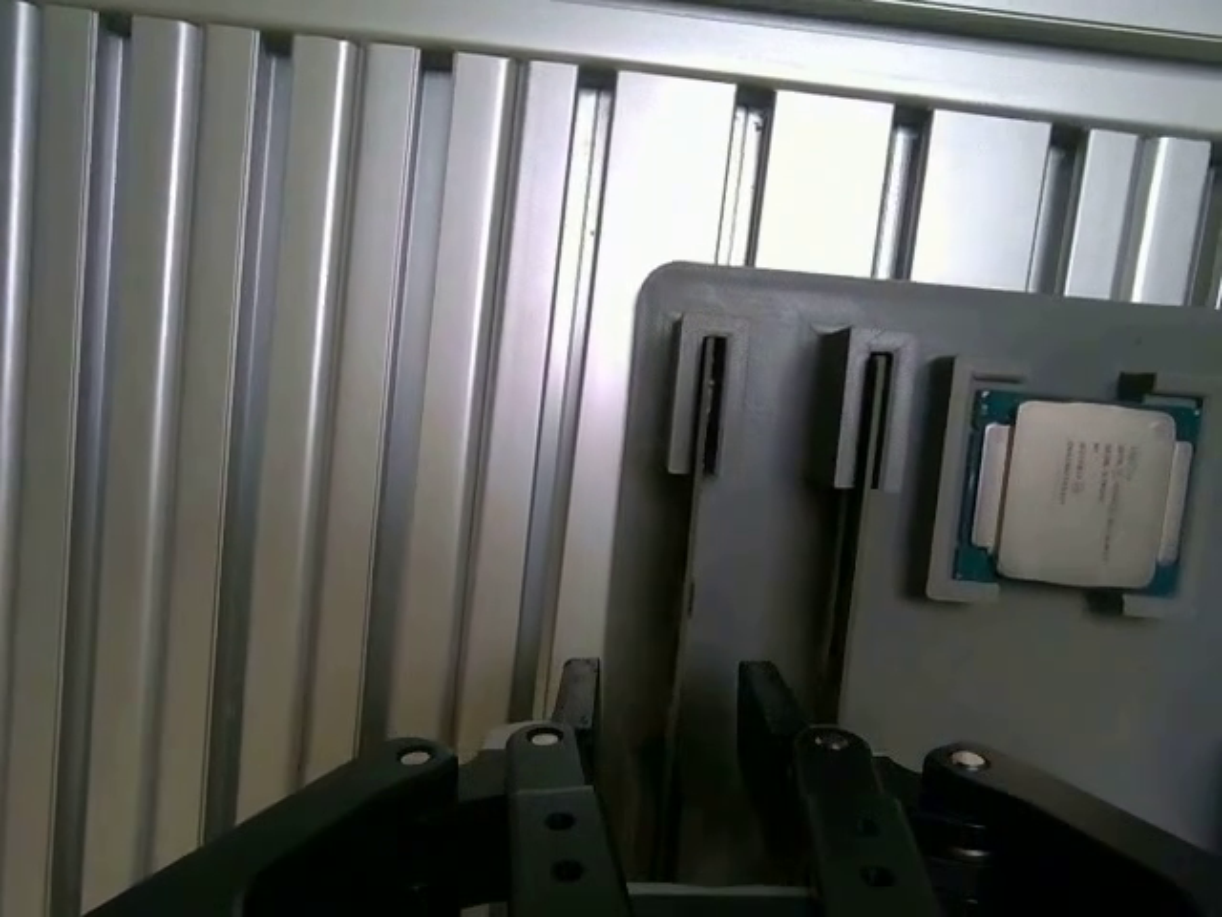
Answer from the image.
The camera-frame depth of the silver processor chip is 171 mm.
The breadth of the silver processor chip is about 39 mm.
